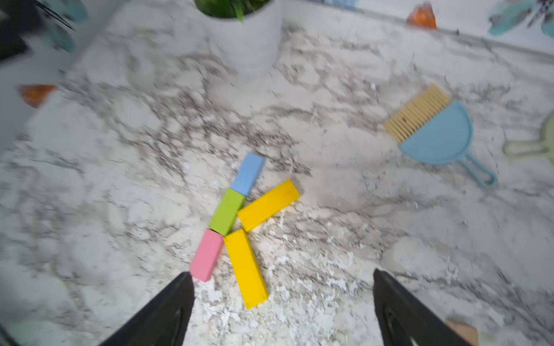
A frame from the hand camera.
pixel 272,51 depth (from camera)	12.8 inches.
pixel 77,74 depth beyond pixel 202,115	2.1 inches.
pixel 188,329 depth estimate	10.5 inches.
pixel 211,14 depth estimate	10.6 inches.
pixel 114,293 distance from lens	11.3 inches.
